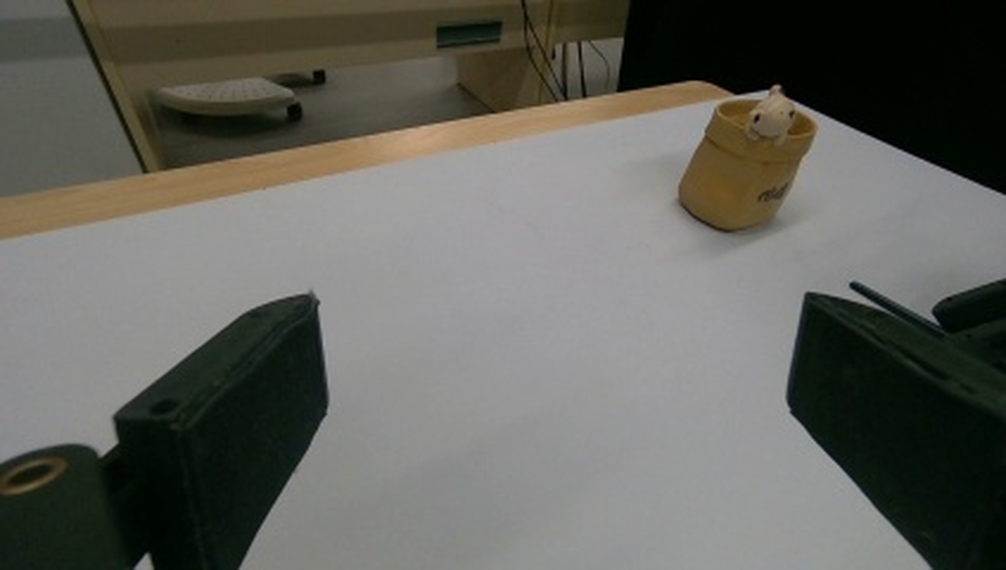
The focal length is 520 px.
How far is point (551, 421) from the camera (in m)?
0.255
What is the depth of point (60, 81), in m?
1.080
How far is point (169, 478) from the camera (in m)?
0.058
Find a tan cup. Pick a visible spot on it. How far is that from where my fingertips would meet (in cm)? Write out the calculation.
Where the fingertips would meet: at (548, 318), depth ≈ 11.4 cm
Tan cup: at (734, 186), depth ≈ 37.1 cm
Forward = object depth - fingertip depth = 37.1 - 11.4 = 25.7 cm
Right of the fingertips ≈ 15.7 cm
Down from the fingertips ≈ -7.8 cm
Straight-line distance = √(forward² + right² + down²) = √(25.7² + 15.7² + (-7.8)²) = 31.1 cm
